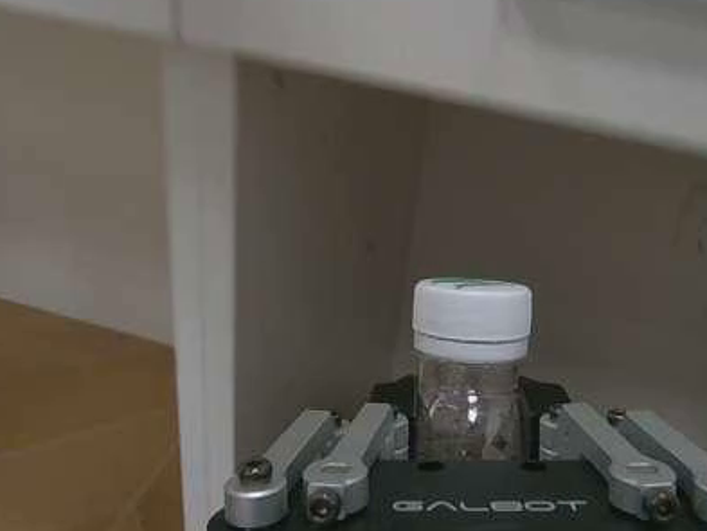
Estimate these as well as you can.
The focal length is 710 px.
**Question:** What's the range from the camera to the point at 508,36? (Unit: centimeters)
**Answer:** The depth is 23.3 centimeters.

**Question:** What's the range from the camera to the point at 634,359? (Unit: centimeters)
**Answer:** The depth is 77.3 centimeters.

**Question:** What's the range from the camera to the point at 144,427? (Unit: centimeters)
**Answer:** The depth is 88.0 centimeters.

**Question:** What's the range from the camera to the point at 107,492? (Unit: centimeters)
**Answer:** The depth is 79.6 centimeters.

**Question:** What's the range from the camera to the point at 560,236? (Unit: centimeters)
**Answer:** The depth is 73.8 centimeters.

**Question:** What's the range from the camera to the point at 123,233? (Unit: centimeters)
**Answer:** The depth is 97.4 centimeters.

